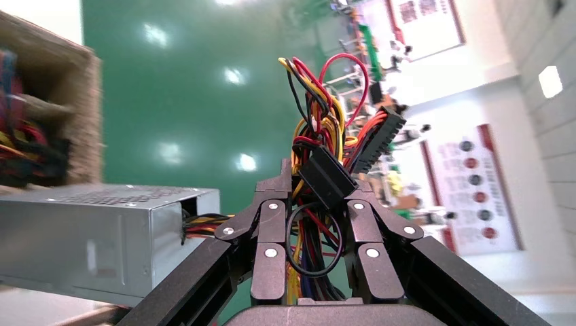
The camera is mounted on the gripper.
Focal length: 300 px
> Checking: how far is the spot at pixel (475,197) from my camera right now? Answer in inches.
About 194.4 inches.
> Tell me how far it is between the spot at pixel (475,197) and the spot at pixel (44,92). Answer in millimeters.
About 5745 millimeters.
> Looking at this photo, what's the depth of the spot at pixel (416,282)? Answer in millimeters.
About 92 millimeters.
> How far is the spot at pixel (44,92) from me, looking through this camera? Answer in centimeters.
About 37.4 centimeters.
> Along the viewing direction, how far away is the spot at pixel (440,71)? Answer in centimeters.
About 493.2 centimeters.
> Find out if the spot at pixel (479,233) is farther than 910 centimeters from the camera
No.
